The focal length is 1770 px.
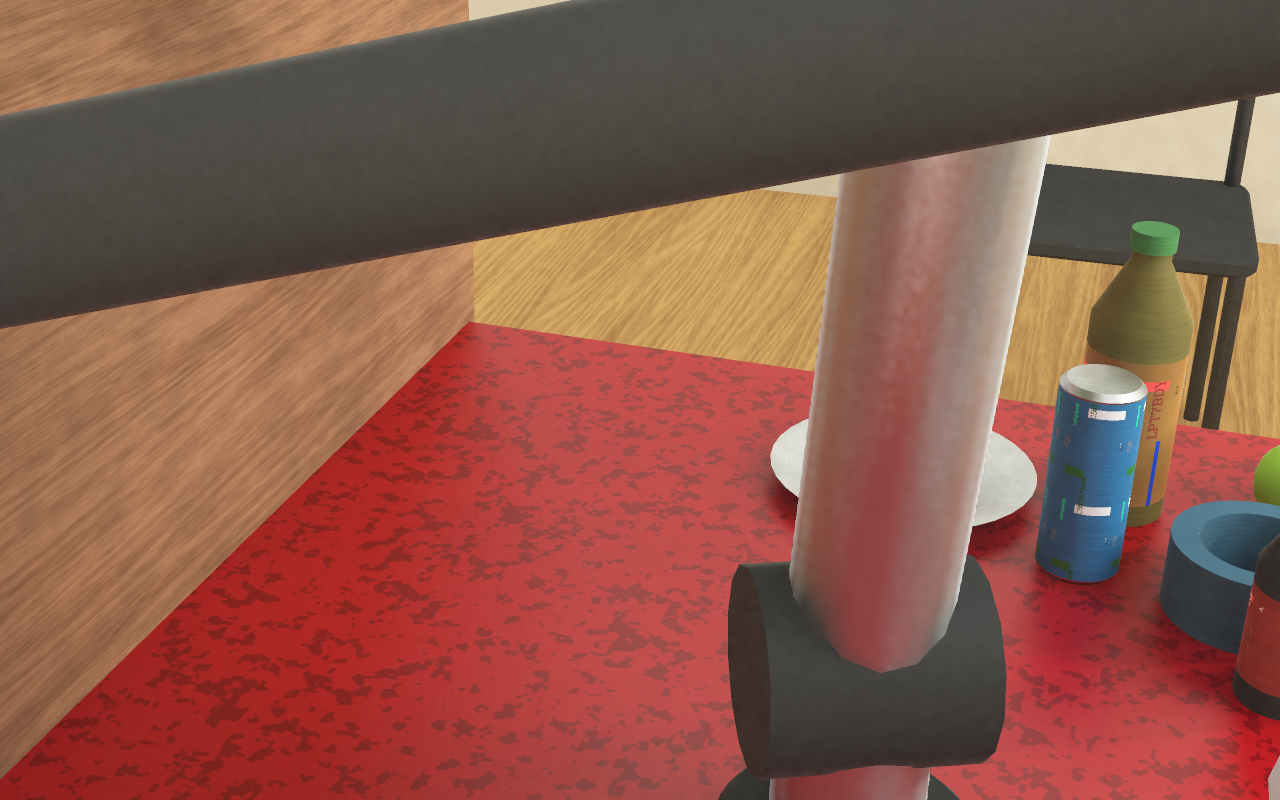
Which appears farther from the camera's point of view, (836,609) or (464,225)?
(836,609)

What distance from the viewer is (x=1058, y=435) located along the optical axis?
1.10 metres

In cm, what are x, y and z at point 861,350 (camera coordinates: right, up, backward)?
(8.6, 1.9, -68.4)

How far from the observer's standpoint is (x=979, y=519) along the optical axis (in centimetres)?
116.9

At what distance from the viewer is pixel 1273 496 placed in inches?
46.29

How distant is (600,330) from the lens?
3.64m

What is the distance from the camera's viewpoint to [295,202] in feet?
1.60

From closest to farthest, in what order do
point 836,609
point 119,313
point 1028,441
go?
point 836,609, point 119,313, point 1028,441

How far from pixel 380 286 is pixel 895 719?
64.7cm

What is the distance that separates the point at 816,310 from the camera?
12.336ft

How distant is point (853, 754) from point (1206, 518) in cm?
42.6

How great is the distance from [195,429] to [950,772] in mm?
486

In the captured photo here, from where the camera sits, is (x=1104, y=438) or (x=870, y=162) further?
(x=1104, y=438)

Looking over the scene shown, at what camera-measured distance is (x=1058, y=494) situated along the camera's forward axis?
1.11 meters

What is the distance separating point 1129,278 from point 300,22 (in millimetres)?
555

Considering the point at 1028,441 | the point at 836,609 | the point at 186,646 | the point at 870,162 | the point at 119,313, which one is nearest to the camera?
the point at 870,162

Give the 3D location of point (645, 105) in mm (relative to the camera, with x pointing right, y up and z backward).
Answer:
(1, 79, -474)

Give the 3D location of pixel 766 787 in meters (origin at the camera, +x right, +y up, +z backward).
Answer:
(0.063, -0.192, -0.877)

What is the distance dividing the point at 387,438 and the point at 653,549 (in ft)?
0.80

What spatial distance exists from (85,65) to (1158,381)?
68.5 centimetres

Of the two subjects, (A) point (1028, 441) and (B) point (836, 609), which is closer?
(B) point (836, 609)

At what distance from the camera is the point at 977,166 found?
62.7 cm

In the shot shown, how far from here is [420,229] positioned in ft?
1.63
